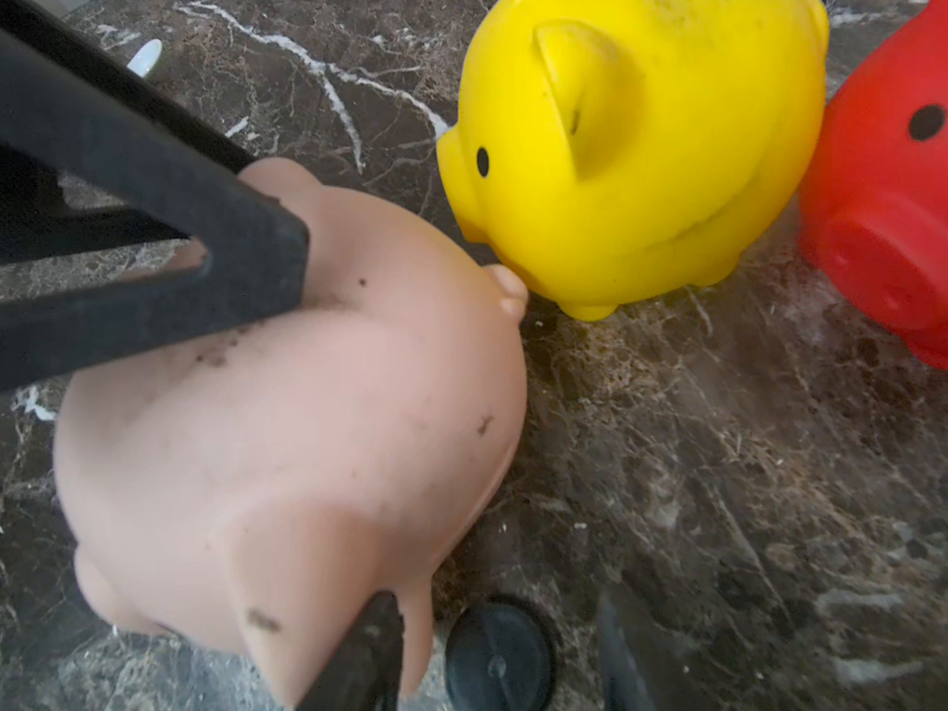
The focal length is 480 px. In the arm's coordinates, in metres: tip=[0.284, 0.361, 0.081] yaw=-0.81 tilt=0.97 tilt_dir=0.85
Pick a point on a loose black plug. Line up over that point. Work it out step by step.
Loose black plug: at (500, 665)
Going straight down, the gripper lands at: (528, 620)
Gap right in the image: about -0.010 m
Gap up in the image: about -0.012 m
Image right, in the arm's axes = (cos(yaw), sin(yaw)) = (cos(-0.81), sin(-0.81)) = (0.689, -0.724)
Image up, in the arm's axes = (-sin(yaw), cos(yaw)) = (0.724, 0.689)
Move = gap right * image right + gap up * image up = -0.010 * (0.689, -0.724) + (-0.012) * (0.724, 0.689) = (-0.016, -0.001) m
Goal = tip + move = (0.284, 0.361) + (-0.016, -0.001) = (0.268, 0.360) m
Length of the move = sqrt((-0.016)^2 + (-0.001)^2) = 0.016 m
Lined up to begin with (within 0.02 m)? 0.016 < 0.02, so yes
